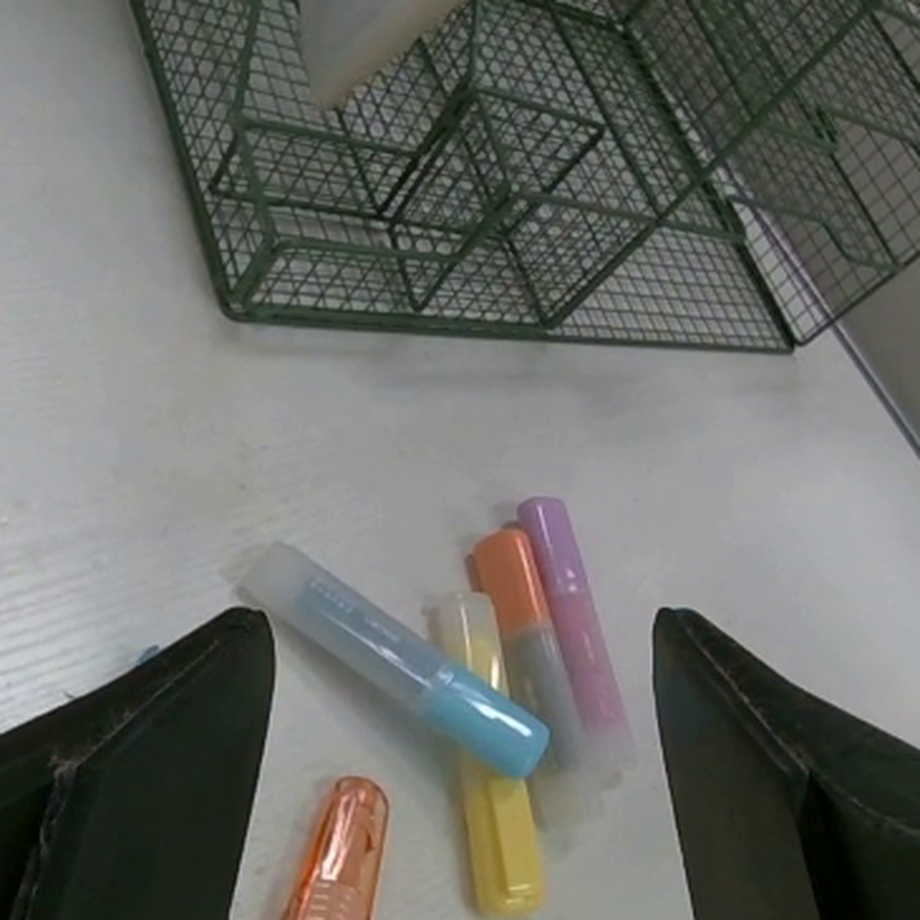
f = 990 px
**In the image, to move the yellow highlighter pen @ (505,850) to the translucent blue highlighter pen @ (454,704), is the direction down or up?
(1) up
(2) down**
1

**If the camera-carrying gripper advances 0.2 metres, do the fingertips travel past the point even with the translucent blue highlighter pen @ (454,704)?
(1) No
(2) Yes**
2

